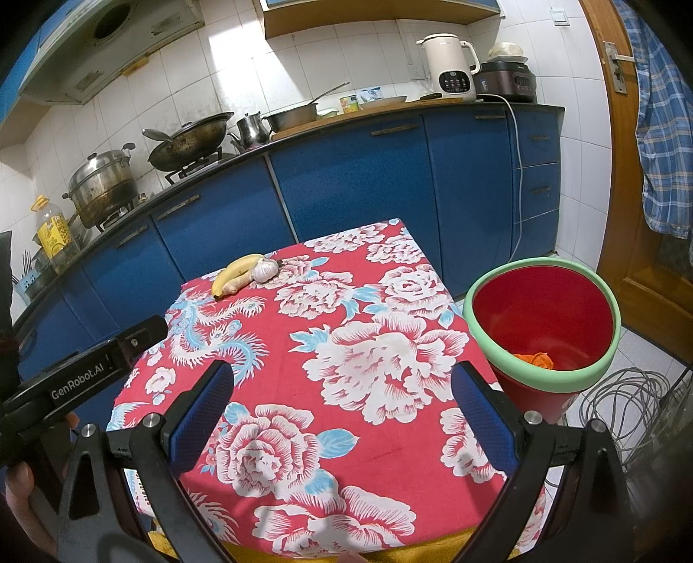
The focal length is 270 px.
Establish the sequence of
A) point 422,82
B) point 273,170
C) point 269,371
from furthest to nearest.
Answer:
point 422,82 > point 273,170 > point 269,371

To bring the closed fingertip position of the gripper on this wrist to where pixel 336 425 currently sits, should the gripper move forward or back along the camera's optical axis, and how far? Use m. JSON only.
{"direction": "forward", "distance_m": 0.099}

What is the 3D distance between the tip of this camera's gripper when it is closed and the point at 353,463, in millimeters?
132

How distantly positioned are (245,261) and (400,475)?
1.617 ft

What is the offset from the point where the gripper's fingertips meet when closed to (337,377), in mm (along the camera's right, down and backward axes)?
(-9, 61, -148)

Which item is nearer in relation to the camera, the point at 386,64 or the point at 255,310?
the point at 255,310

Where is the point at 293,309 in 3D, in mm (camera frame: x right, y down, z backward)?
(-78, 34, -402)

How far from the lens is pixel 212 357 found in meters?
0.355

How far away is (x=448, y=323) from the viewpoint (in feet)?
0.971

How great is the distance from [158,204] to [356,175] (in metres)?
0.578

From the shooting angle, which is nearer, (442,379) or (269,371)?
(442,379)

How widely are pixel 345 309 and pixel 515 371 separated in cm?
23.5

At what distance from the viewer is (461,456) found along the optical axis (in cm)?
17.2

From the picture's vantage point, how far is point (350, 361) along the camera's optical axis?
0.293 meters

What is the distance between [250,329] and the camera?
15.30 inches

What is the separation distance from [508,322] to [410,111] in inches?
24.36

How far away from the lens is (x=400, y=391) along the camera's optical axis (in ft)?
0.799

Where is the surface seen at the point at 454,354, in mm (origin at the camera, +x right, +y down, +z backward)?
(116, 71, -260)

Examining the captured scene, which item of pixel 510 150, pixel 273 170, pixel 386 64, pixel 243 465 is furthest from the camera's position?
pixel 386 64

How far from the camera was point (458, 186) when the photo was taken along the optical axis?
0.789m

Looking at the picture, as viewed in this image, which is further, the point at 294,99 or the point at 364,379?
the point at 294,99

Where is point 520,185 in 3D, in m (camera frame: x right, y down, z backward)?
(0.691, -0.400, -0.826)

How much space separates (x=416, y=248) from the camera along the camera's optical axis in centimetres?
45.7

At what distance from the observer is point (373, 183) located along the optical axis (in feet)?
2.386

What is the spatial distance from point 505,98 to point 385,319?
1167 millimetres

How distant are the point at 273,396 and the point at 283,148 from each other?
0.606 meters

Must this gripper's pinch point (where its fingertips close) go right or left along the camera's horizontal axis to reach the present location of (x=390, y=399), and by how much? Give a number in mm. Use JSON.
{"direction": "right", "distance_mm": 43}
